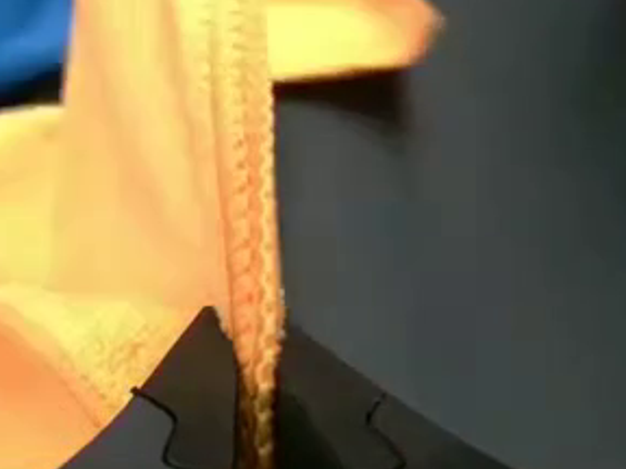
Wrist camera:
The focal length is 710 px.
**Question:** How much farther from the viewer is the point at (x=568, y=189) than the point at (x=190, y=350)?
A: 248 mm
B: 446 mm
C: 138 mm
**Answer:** A

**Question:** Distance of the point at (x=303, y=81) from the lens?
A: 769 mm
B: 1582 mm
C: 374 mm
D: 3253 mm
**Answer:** C

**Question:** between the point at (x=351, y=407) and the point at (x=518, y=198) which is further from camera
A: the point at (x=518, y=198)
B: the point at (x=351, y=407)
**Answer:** A

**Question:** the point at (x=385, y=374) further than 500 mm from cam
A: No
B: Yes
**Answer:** A

